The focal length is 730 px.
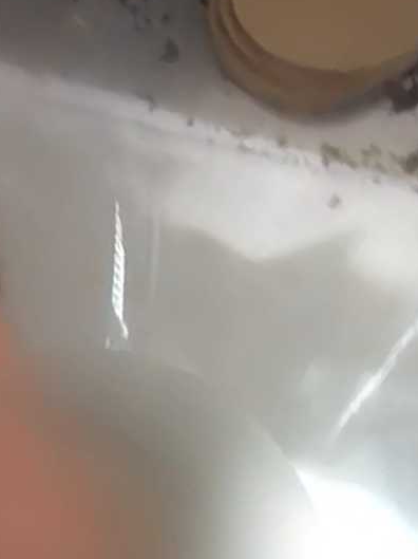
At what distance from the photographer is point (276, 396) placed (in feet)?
1.631

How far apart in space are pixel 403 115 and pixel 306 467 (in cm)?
24.9

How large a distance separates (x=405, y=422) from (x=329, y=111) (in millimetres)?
215

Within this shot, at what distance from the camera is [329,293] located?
493mm

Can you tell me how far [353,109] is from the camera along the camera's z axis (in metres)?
0.523

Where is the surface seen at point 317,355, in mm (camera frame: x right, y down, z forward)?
(71, 52, 494)

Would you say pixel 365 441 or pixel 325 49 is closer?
pixel 365 441

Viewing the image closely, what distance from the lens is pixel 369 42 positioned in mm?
544

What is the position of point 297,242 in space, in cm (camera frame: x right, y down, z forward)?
(5.7, -2.3, 49.7)

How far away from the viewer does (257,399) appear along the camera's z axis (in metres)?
0.498

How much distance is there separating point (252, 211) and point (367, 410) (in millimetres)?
151

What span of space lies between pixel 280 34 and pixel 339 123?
8.4 centimetres

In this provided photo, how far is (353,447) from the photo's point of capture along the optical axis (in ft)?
1.572

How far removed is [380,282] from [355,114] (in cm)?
12.2

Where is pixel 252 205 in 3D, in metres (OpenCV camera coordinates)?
(0.028, -0.048, 0.501)

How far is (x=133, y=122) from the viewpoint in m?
0.506

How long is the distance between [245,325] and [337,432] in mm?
93

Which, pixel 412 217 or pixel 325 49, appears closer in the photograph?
pixel 412 217

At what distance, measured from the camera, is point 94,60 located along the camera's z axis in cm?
52.6

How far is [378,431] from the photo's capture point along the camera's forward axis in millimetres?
476
